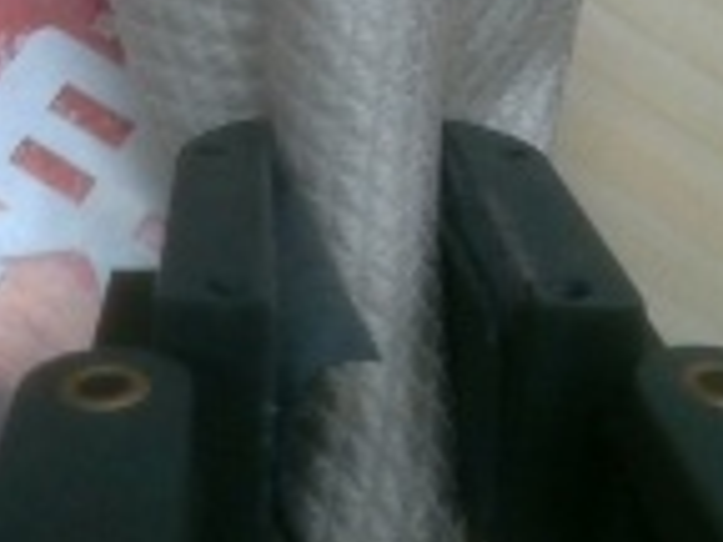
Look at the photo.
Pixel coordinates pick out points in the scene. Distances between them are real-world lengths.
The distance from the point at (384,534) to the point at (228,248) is 22 mm.
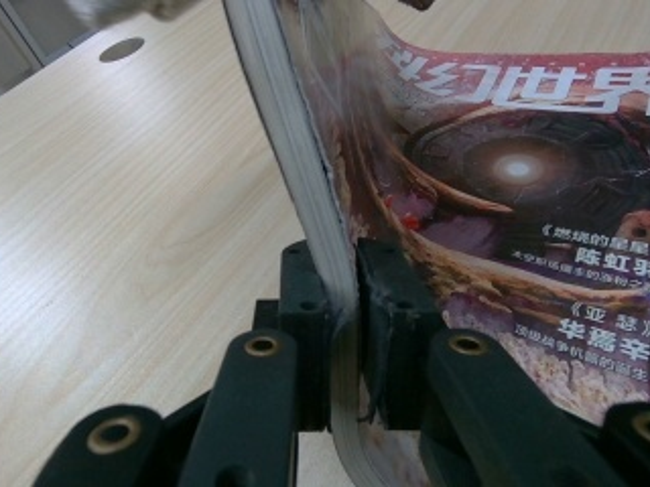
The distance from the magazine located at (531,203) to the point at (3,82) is 2144 mm.
